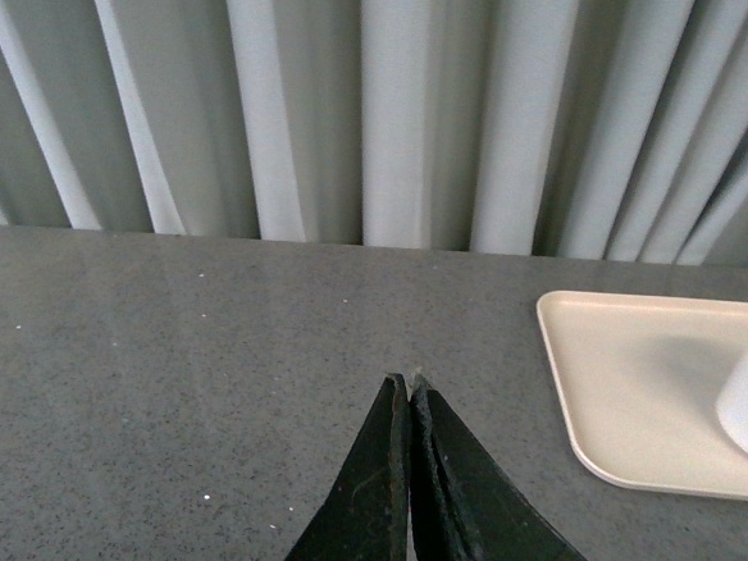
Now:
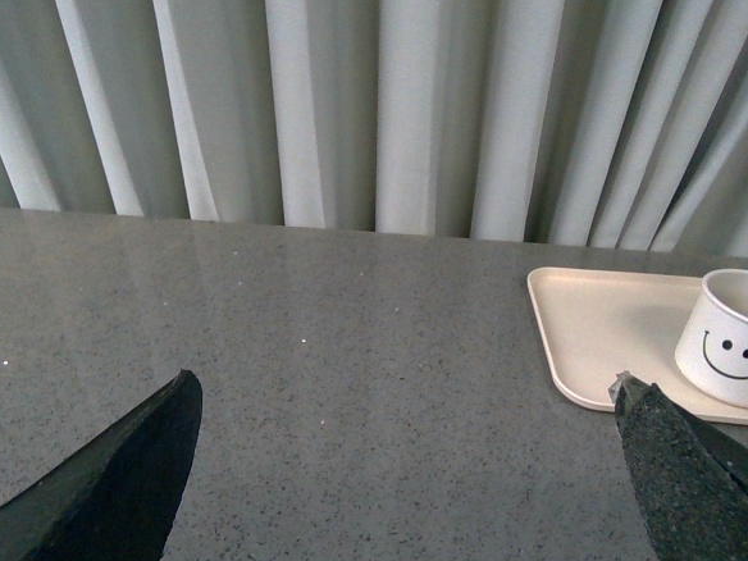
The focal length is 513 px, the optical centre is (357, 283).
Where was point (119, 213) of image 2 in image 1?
[74, 226]
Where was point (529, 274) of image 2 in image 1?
[539, 300]
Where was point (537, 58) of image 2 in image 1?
[548, 46]
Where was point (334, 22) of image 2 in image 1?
[307, 6]
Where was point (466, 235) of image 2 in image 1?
[466, 247]
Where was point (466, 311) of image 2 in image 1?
[466, 349]
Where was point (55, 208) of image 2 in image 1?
[2, 221]
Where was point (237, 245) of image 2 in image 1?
[205, 265]
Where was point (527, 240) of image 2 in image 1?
[535, 253]
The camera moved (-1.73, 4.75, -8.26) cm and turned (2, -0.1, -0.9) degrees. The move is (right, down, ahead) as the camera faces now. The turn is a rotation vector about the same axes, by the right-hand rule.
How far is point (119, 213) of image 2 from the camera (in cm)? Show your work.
Same point in image 1: (74, 226)
Lens distortion: small
Corrected for the turn = (74, 226) rotated by (-2, 0.1, 0.9) degrees = (77, 240)
Shift in x = 77 − 119 = -42 px
Pixels from centre = 77 − 357 = -280 px
Depth = (focal length × move right − pixels from centre × move ahead) / shift = (513 × (-1.73) − (-280) × (-8.26)) / (-42) = (-887.49 − 2312.8) / (-42) = -3200.29 / (-42) = 76.2 cm
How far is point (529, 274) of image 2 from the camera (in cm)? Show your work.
Same point in image 1: (539, 300)
Lens distortion: small
Corrected for the turn = (539, 300) rotated by (-2, 0.1, 0.9) degrees = (540, 321)
Shift in y = 321 − 274 = 47 px
Pixels from centre = 321 − 283 = 38 px
Depth = (focal length × move down − pixels from centre × move ahead) / shift = (513 × 4.75 − 38 × (-8.26)) / 47 = (2436.75 − (-313.88)) / 47 = 2750.63 / 47 = 58.5 cm
